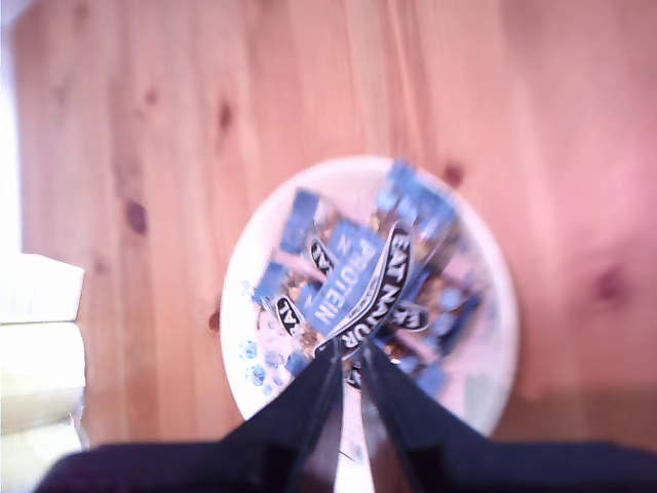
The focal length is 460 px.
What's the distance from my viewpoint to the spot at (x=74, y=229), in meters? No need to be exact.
around 0.49 m
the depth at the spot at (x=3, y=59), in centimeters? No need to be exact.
around 59 cm
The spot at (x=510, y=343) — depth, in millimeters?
around 226 mm
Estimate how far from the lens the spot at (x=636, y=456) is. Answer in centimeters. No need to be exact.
around 5 cm
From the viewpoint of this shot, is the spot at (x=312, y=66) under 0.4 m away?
yes
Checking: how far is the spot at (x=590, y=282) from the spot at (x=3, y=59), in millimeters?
around 706 mm
